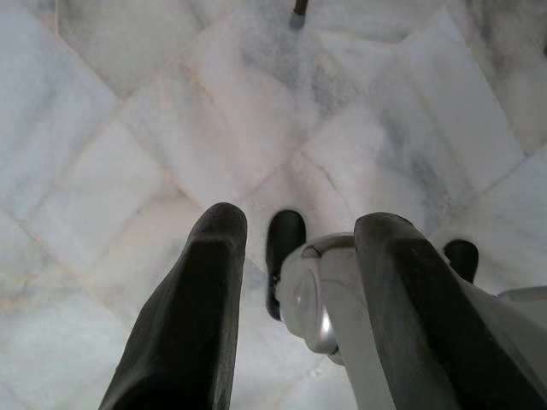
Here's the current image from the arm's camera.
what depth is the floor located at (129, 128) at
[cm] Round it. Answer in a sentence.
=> The camera is separated from the floor located at (129, 128) by 63 centimeters.
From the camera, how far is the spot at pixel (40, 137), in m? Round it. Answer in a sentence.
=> From the lens, the spot at pixel (40, 137) is about 0.63 meters away.
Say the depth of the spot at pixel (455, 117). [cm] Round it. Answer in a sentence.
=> The spot at pixel (455, 117) has a depth from the camera of 64 centimeters.
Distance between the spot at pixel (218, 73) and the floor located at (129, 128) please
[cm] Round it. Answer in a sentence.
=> The real-world distance between the spot at pixel (218, 73) and the floor located at (129, 128) is approximately 19 centimeters.
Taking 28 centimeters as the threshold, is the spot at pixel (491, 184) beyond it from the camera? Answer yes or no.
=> yes
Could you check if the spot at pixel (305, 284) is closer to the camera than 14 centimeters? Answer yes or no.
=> no
